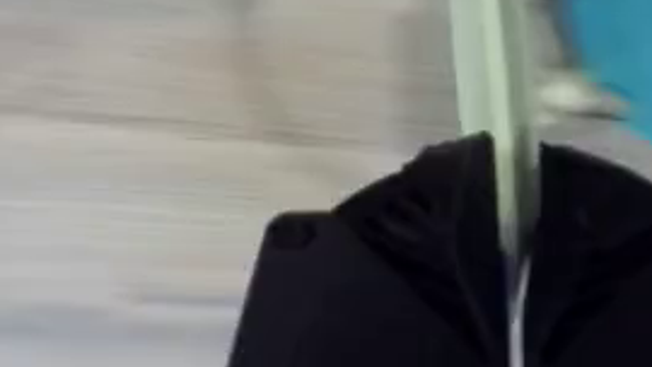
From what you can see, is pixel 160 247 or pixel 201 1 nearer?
pixel 201 1

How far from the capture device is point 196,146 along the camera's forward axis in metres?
0.454

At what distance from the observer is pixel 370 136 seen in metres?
0.457

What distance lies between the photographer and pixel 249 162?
459mm

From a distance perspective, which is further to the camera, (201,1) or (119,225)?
(119,225)

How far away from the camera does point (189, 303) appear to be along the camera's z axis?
0.480 m

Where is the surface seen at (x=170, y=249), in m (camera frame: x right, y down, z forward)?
(-0.075, 0.032, 0.471)

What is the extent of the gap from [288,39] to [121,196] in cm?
11.0

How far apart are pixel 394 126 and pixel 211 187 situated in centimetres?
9.5

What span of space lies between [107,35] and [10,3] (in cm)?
4.3

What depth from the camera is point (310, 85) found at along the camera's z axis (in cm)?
44.8

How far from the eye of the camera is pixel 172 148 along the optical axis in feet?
1.486

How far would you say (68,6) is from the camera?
1.415ft

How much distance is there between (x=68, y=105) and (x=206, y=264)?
103mm

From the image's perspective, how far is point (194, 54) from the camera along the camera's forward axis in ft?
1.446

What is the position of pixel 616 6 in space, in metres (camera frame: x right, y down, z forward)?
(0.126, -0.077, 0.367)
